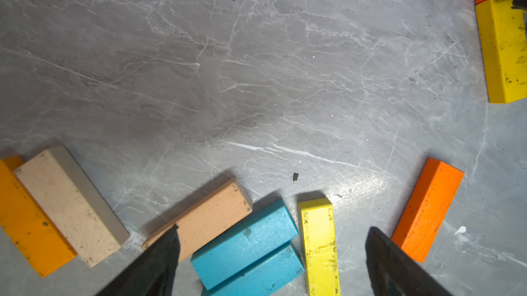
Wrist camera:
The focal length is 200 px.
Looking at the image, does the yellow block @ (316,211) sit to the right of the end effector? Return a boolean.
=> True
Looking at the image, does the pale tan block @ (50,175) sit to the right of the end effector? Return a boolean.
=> False
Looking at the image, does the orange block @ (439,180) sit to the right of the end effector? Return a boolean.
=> True
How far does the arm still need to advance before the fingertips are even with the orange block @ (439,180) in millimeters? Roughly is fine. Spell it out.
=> Eighty-three millimetres.
